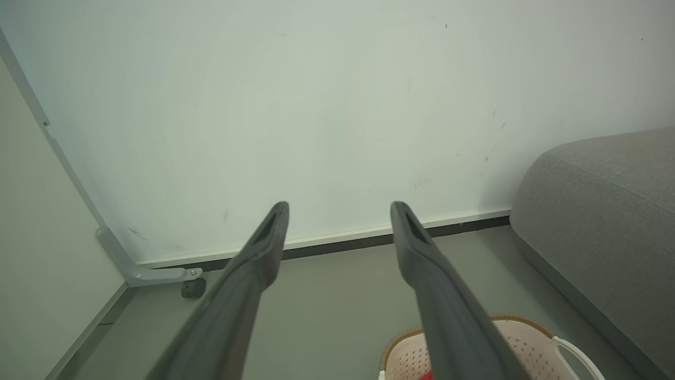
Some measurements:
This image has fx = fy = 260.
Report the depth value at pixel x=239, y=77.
About 55.6 cm.
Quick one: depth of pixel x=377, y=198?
About 73.9 cm.
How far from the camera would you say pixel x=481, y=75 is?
About 60.5 cm.
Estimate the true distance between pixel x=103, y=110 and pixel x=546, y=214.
About 102.4 cm.
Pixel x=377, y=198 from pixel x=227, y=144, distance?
About 42.5 cm.
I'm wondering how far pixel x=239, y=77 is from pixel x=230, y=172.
About 23.1 cm.
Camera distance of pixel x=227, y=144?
About 62.2 cm.
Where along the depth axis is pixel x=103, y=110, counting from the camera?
About 55.3 cm.
